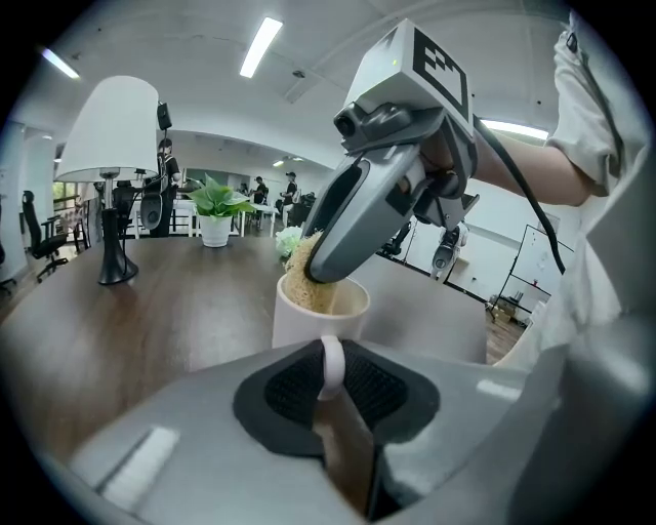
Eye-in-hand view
Tell me the distance between the camera and the cup seen at (305, 327). Measure in m. Just the number.
0.11
Is the separation between pixel (232, 170) and the camera under 2.1 metres? (Y/N)
N
Pixel (334, 386) is less than 0.24 metres from camera, true? (Y/N)
Y
distance from camera to pixel (390, 286) (m)? Just the number.
0.42
Give the depth of pixel (328, 149) relative to the camera. Measure in m. Just the number.
3.64
Tell me the distance from the viewpoint to pixel (405, 232). Measure in m. Just the number.
3.25
In this image, which is closer: pixel (467, 281) or pixel (273, 162)?
pixel (467, 281)
